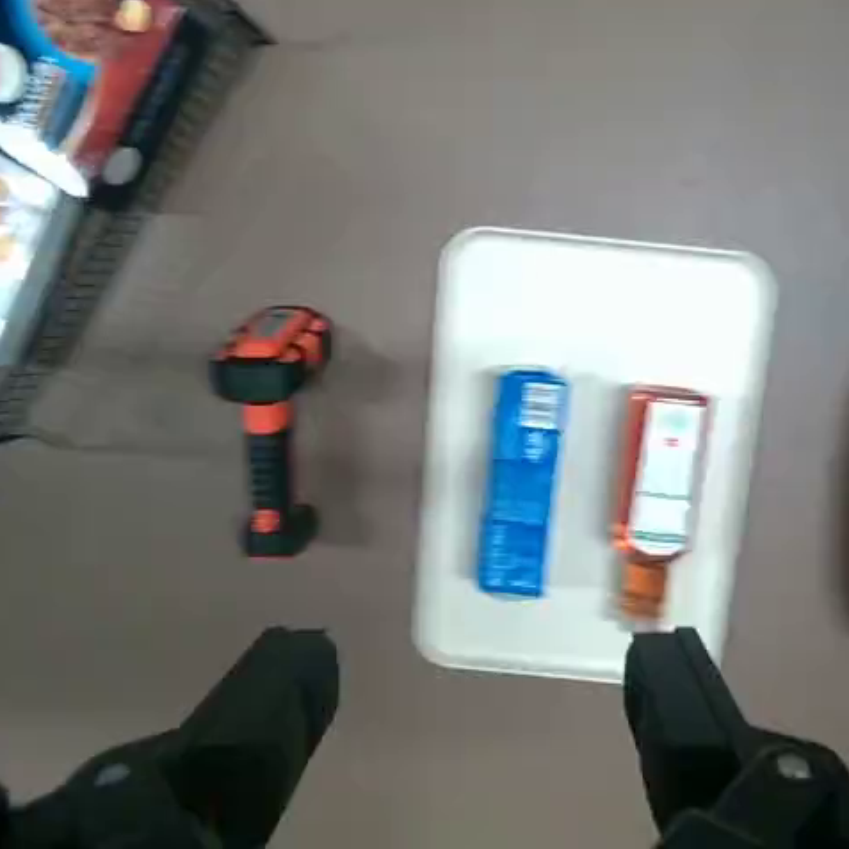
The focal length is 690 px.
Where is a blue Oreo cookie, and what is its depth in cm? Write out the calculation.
Pixel: (522, 481)
Edge pixels: (508, 594), (535, 368)
Size in the image = sqrt((535 - 508)^2 + (594 - 368)^2) = 228 px
Real size: about 17.9 cm
Depth = focal length * real size / size in the image = 690 * 17.9 / 228 = 54.2 cm
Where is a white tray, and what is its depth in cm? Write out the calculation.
Pixel: (593, 298)
Edge pixels: (570, 678), (611, 239)
Size in the image = sqrt((611 - 570)^2 + (678 - 239)^2) = 441 px
Real size: about 38.1 cm
Depth = focal length * real size / size in the image = 690 * 38.1 / 441 = 59.6 cm
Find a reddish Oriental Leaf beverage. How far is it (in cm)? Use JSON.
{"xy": [663, 492], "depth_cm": 52.4}
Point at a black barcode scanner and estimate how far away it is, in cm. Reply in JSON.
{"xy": [269, 431], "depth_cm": 50.0}
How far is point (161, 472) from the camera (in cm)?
59.8
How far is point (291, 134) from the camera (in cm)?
54.8
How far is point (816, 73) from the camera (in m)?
0.53
